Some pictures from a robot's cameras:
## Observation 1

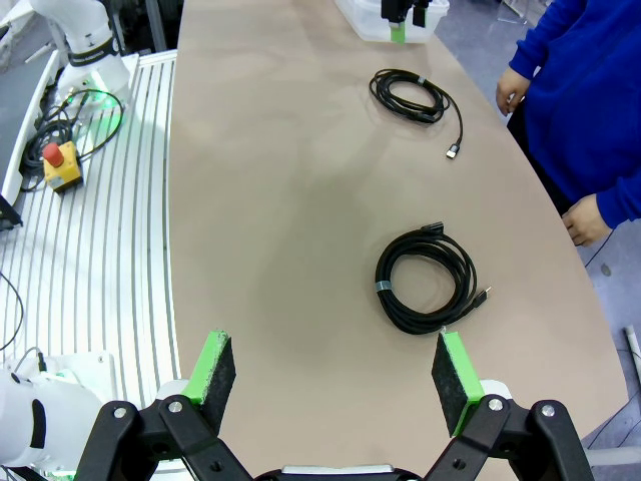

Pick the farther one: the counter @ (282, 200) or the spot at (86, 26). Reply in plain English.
Between the counter @ (282, 200) and the spot at (86, 26), the object deeper in the scene is the spot at (86, 26).
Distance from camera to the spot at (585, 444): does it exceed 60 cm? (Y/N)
Y
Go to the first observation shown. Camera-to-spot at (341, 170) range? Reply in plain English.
The camera sees the spot at (341, 170) at a depth of 50.8 cm.
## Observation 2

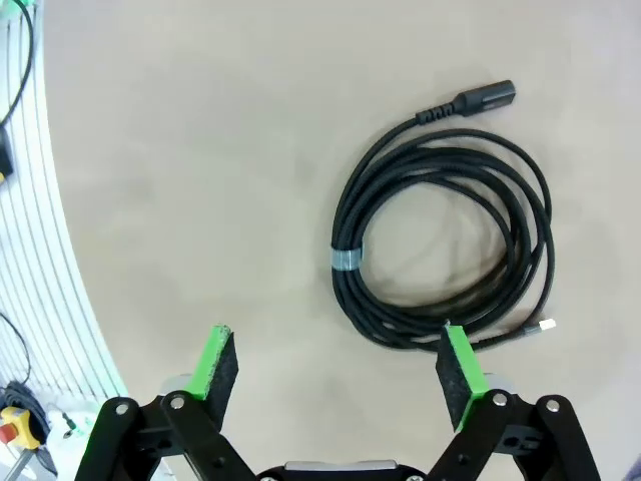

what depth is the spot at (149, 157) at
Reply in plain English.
In camera coordinates, the spot at (149, 157) has a depth of 19.6 cm.
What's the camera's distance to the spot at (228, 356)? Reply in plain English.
From where the picture was taken, the spot at (228, 356) is about 12.5 cm away.
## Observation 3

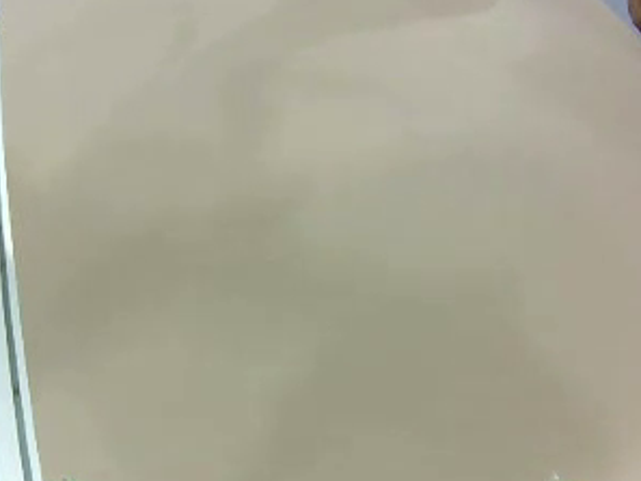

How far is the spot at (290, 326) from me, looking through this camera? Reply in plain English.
The camera depth at the spot at (290, 326) is 49.1 cm.
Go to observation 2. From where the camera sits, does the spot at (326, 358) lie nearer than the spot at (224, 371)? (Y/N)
N
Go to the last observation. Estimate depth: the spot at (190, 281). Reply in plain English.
The depth of the spot at (190, 281) is 51.6 cm.
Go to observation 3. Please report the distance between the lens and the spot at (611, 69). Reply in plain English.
Along the camera's viewing axis, the spot at (611, 69) is 67.4 cm out.
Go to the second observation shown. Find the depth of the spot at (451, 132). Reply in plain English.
The estimated depth of the spot at (451, 132) from the camera is 17.6 cm.
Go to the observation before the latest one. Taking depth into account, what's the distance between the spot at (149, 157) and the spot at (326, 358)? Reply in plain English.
The 3D distance between the spot at (149, 157) and the spot at (326, 358) comes to 17.4 cm.
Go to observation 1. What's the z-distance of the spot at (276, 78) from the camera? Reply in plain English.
The spot at (276, 78) appears at a camera distance of 59.7 cm.
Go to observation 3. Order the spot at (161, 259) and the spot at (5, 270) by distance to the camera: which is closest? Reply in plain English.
Comparing the spot at (161, 259) with the spot at (5, 270), the nearer to the camera is the spot at (161, 259).
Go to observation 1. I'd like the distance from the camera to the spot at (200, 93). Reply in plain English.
The camera's distance to the spot at (200, 93) comes out to 56.8 cm.
